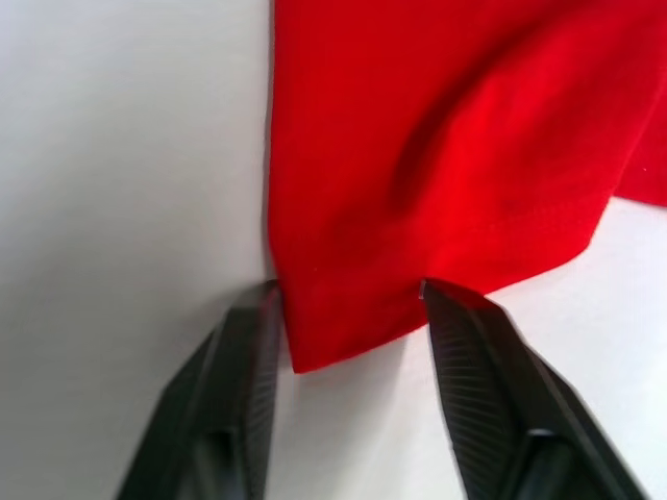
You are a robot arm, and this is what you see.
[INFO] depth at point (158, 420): 6 cm.
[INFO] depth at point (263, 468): 7 cm.
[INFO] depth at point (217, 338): 7 cm.
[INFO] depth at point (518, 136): 10 cm.
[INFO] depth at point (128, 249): 9 cm.
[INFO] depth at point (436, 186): 10 cm.
